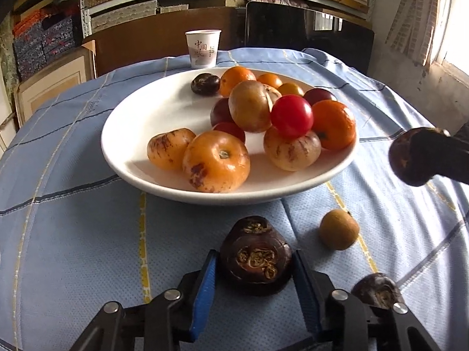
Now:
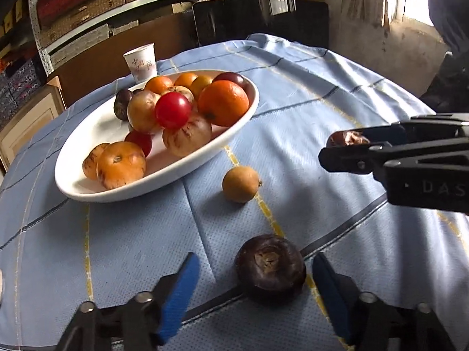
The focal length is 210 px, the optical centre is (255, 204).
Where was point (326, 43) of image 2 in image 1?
[365, 71]
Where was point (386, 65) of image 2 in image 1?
[418, 105]
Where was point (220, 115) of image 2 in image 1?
[331, 137]
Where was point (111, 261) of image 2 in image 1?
hidden
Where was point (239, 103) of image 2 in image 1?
[351, 129]
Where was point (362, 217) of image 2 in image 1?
[427, 261]
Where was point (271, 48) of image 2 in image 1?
[333, 69]
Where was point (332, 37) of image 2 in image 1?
[372, 65]
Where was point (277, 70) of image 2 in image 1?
[343, 95]
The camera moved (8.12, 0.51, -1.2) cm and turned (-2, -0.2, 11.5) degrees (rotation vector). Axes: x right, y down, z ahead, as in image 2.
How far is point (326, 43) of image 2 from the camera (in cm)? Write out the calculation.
In image 1: (365, 71)
Lens distortion: too large to triangulate
Depth by eye ≈ 116.4 cm
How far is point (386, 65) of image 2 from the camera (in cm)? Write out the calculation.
In image 1: (418, 105)
Lens distortion: too large to triangulate
Depth by eye ≈ 97.8 cm
